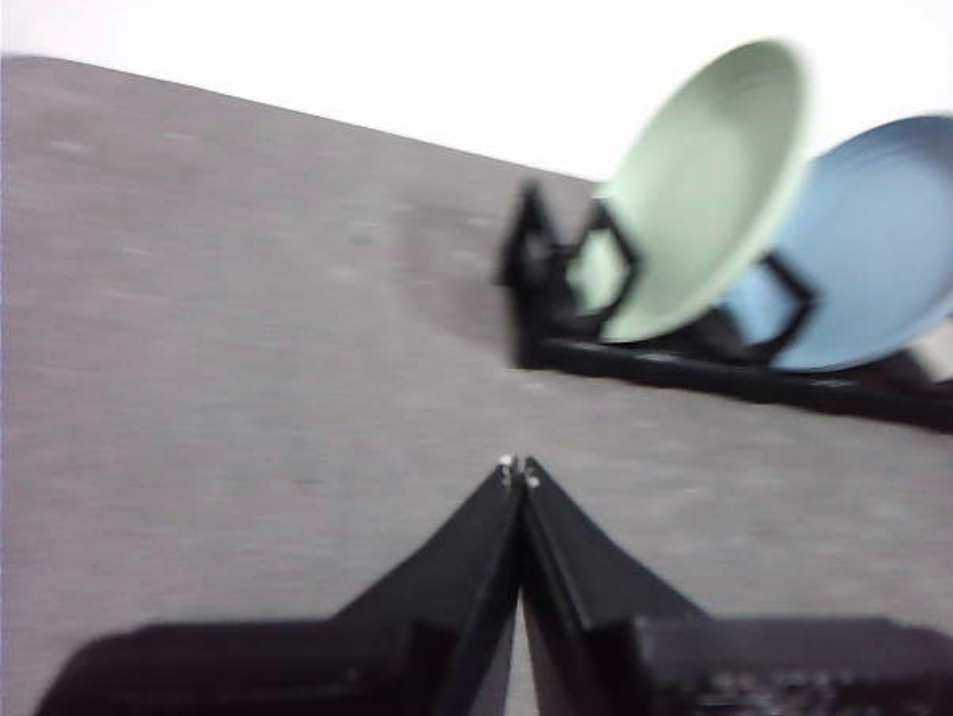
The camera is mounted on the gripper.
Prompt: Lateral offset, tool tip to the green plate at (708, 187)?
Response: Should be 123 mm to the right.

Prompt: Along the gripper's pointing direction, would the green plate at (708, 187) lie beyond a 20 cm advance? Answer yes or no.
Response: yes

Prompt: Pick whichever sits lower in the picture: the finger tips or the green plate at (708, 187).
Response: The finger tips are lower in the picture.

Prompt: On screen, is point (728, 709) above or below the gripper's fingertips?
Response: In the picture, point (728, 709) is below the gripper's fingertips.

